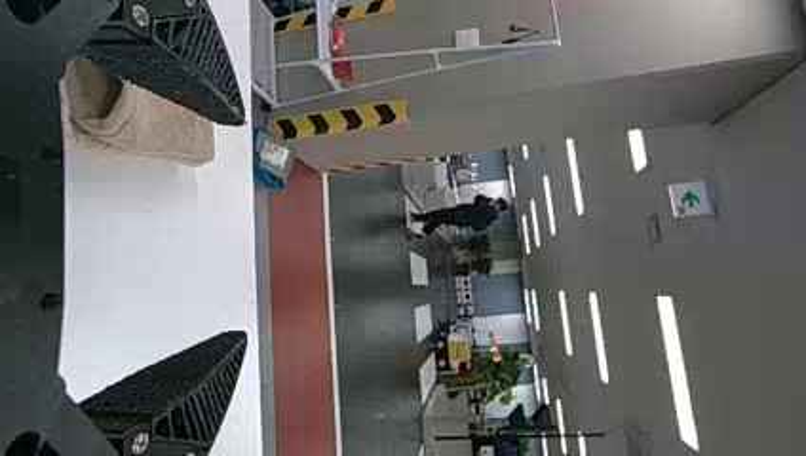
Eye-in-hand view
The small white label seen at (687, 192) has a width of 0.2 m.
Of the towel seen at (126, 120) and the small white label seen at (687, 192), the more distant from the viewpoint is the small white label.
